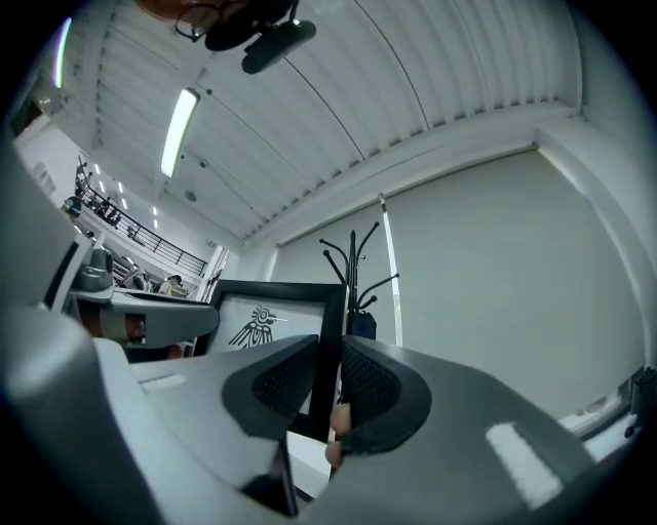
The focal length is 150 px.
**Question:** What is the depth value of pixel 417,127?
A: 106 cm
B: 50 cm
**Answer:** A

**Question:** What is the depth value of pixel 307,169?
A: 162 cm
B: 47 cm
C: 87 cm
D: 300 cm
**Answer:** A

**Question:** What is the depth value of pixel 338,153?
A: 287 cm
B: 142 cm
C: 70 cm
**Answer:** B

**Question:** What is the depth value of pixel 194,253?
A: 595 cm
B: 1172 cm
**Answer:** A

**Question:** What is the depth value of pixel 245,201?
A: 207 cm
B: 107 cm
**Answer:** A

**Question:** What is the depth value of pixel 455,270?
A: 79 cm
B: 122 cm
C: 51 cm
**Answer:** A

**Question:** how far is it pixel 417,127 to pixel 455,270
A: 132 cm
B: 66 cm
**Answer:** A

**Question:** What's the camera depth reading for pixel 394,336?
A: 85 cm
B: 54 cm
C: 211 cm
D: 134 cm
**Answer:** A

